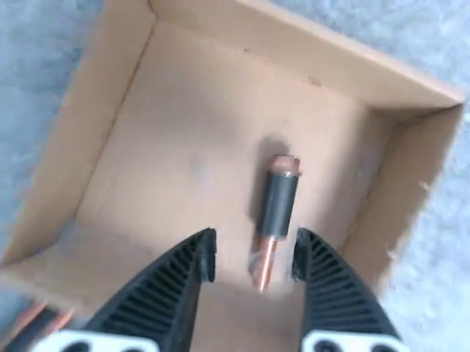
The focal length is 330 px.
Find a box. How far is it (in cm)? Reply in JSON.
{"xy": [189, 89], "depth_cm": 18.6}
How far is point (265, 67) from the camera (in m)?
0.185
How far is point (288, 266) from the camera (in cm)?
19.3
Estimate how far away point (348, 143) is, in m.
0.189
